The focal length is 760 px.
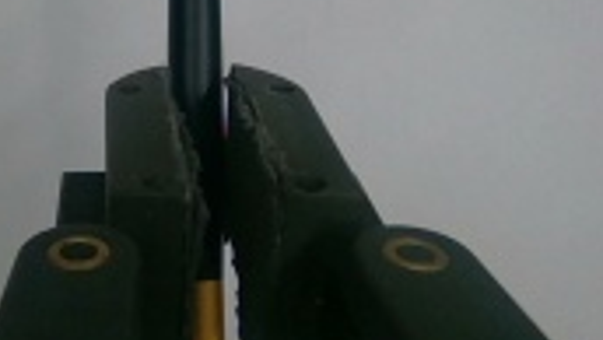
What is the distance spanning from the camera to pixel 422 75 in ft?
0.703

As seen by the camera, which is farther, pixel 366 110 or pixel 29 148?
pixel 366 110

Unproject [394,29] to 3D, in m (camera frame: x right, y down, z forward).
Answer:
(0.024, -0.039, 0.215)

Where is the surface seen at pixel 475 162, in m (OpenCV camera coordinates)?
(0.043, -0.003, 0.212)

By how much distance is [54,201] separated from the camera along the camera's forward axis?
0.184 metres

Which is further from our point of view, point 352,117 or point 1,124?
point 352,117

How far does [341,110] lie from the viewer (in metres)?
0.207

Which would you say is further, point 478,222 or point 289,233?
point 478,222

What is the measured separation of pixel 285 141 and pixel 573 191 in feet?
0.495

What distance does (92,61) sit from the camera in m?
0.194

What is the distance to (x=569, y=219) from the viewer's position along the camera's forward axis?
215mm

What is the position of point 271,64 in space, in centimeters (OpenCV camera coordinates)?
(-0.8, -2.8, 20.5)

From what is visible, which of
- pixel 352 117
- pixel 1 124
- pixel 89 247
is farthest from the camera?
pixel 352 117

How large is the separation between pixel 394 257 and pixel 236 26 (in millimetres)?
143

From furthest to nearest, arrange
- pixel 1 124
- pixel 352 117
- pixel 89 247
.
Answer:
pixel 352 117 → pixel 1 124 → pixel 89 247

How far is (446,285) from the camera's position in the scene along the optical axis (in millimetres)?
69

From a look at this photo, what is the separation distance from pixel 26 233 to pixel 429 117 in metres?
0.109

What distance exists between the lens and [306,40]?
0.209 metres

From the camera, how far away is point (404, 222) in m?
0.204

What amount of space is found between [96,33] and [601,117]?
0.447 ft

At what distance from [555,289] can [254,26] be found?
0.327 feet

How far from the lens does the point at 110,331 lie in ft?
0.197
